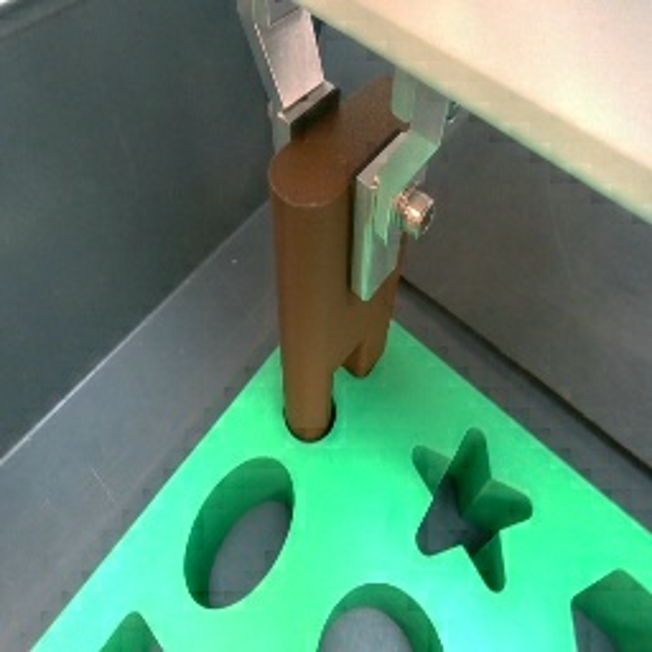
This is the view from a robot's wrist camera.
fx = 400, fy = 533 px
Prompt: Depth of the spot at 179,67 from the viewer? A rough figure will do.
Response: Roughly 26 cm.

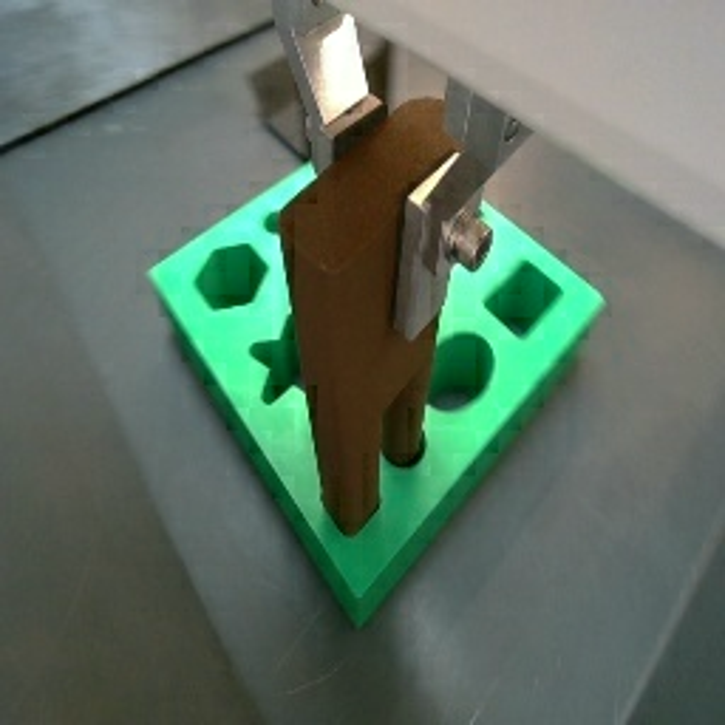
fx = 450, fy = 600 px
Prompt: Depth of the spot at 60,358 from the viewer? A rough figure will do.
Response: Roughly 32 cm.

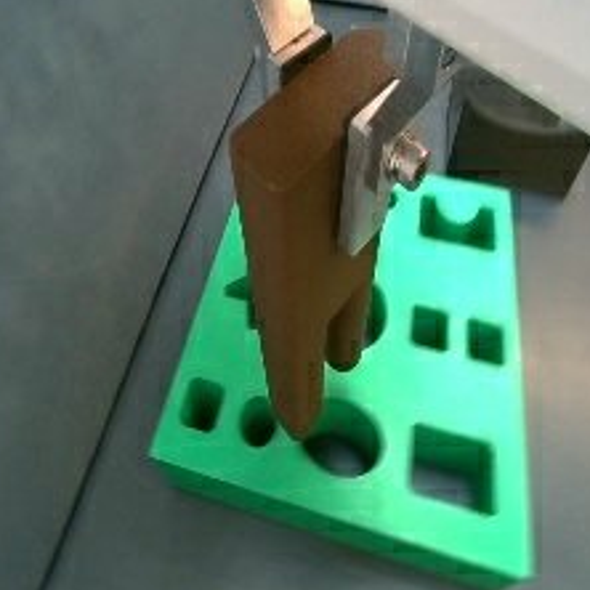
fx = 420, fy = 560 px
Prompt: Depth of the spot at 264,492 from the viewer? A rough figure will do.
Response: Roughly 26 cm.

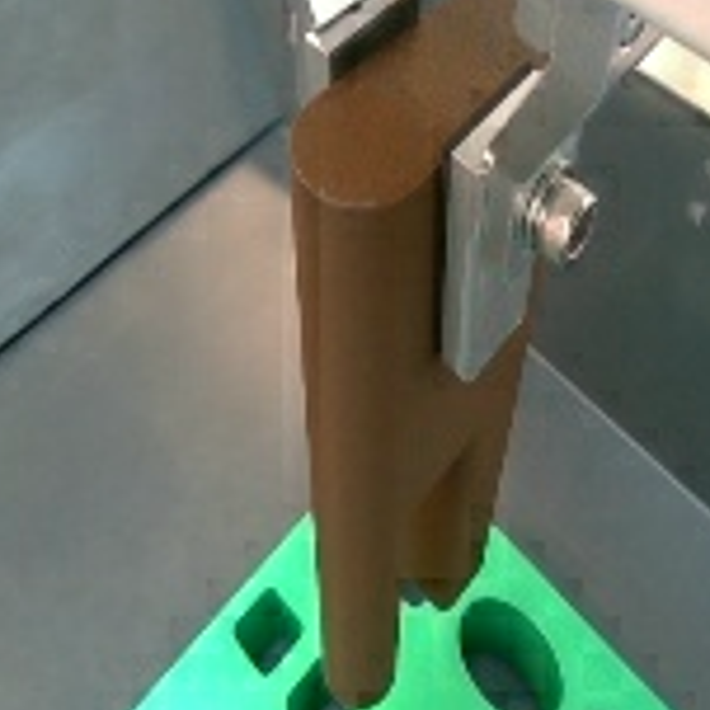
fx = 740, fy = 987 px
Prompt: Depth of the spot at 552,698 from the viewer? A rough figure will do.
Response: Roughly 35 cm.

